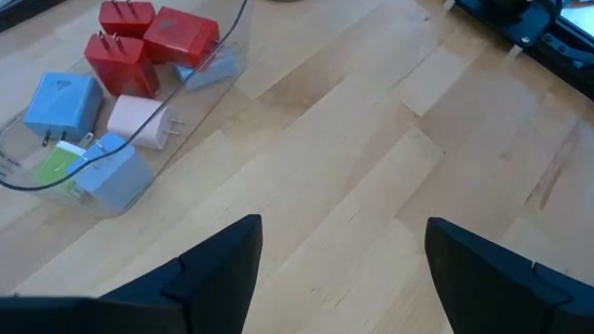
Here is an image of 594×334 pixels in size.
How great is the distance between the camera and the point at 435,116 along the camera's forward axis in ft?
1.282

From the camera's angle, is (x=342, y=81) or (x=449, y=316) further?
(x=342, y=81)

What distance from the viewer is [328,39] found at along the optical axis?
16.62 inches

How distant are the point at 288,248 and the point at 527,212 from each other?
0.252 meters

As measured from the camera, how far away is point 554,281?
0.063m

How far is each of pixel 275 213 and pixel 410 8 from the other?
33.3cm

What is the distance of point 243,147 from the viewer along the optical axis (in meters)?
0.353

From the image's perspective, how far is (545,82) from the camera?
0.430 metres

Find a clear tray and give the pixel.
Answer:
(192, 112)

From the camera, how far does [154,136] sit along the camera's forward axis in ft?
1.055

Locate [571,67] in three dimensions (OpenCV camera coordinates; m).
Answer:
(0.344, -0.124, 0.421)

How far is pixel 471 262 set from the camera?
0.078m

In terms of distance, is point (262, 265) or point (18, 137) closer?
point (262, 265)

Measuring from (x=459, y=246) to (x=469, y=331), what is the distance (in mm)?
19

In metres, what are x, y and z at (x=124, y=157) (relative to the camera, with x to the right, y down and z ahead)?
(-0.134, -0.008, 0.277)

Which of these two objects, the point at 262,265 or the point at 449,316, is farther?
the point at 262,265

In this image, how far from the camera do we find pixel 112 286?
0.290m

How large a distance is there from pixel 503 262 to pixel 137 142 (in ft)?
1.066
